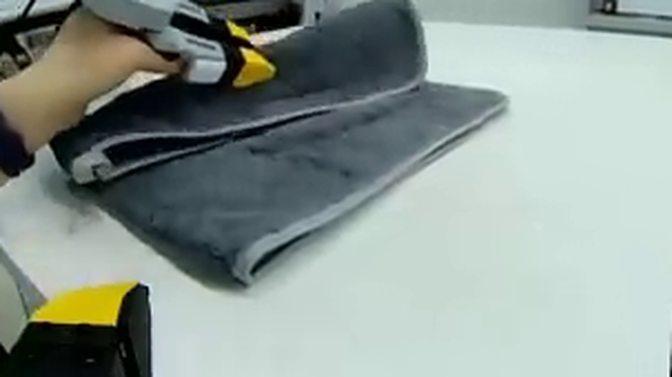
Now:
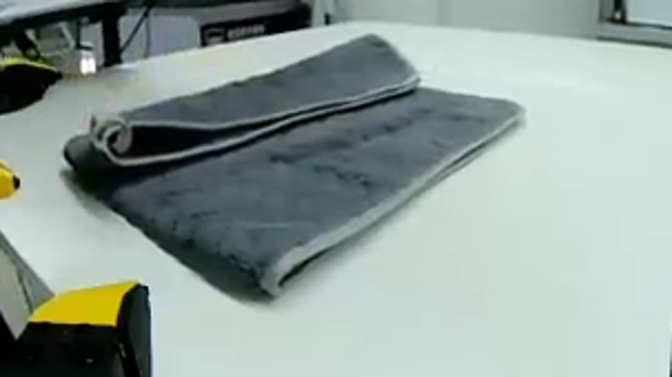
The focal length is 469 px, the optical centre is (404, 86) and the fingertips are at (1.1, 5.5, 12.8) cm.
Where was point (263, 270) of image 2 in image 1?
[235, 257]
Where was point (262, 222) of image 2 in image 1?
[236, 211]
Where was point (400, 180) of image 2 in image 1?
[380, 168]
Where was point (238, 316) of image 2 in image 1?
[214, 305]
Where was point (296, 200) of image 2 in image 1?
[271, 190]
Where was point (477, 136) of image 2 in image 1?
[460, 124]
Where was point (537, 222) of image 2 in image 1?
[519, 207]
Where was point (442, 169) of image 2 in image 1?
[423, 157]
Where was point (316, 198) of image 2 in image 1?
[292, 187]
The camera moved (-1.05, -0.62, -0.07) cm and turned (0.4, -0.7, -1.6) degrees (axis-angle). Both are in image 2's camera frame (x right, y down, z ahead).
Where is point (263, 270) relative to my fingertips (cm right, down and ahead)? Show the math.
Same point in image 1: (235, 257)
Lens distortion: too large to triangulate
Depth ≈ 18.8 cm
Right of the camera ≈ -6.2 cm
Down from the camera ≈ 8.1 cm
From the fingertips = (right, down, depth) - fingertips = (-6.2, 8.1, 18.8) - (1.1, 5.5, 12.8) = (-7.3, 2.6, 6.0) cm
Between the fingers? no
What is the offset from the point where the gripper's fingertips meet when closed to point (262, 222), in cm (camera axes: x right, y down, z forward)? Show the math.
Same point in image 1: (236, 211)
Lens distortion: too large to triangulate
Depth ≈ 22.9 cm
Right of the camera ≈ -7.4 cm
Down from the camera ≈ 7.1 cm
From the fingertips = (right, down, depth) - fingertips = (-7.4, 7.1, 22.9) - (1.1, 5.5, 12.8) = (-8.5, 1.6, 10.1) cm
Between the fingers? no
